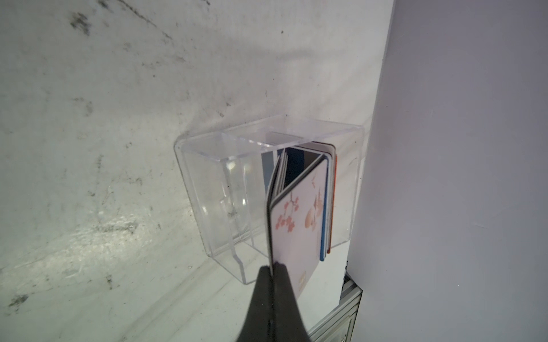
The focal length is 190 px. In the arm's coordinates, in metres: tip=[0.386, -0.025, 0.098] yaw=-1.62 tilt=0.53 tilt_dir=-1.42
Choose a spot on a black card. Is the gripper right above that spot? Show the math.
Black card: at (269, 225)
Where the gripper would land: (221, 196)
Error right in the picture ≈ -0.001 m
Error up in the picture ≈ 0.028 m, ignoring height (the point only appears below the landing spot because of the viewpoint)
Picture right, in the arm's axes = (cos(yaw), sin(yaw)) = (cos(-1.62), sin(-1.62)) = (-0.049, -0.999)
Picture up, in the arm's axes = (-sin(yaw), cos(yaw)) = (0.999, -0.049)
Move = error right · picture right + error up · picture up = -0.001 · (-0.049, -0.999) + 0.028 · (0.999, -0.049) = (0.028, 0.000) m
New position = tip + move = (0.386, -0.025) + (0.028, 0.000) = (0.414, -0.025) m
Length of the move = √(0.028² + 0.000²) = 0.028 m
Lined up (within 0.02 m)? 0.028 ≥ 0.02, so no
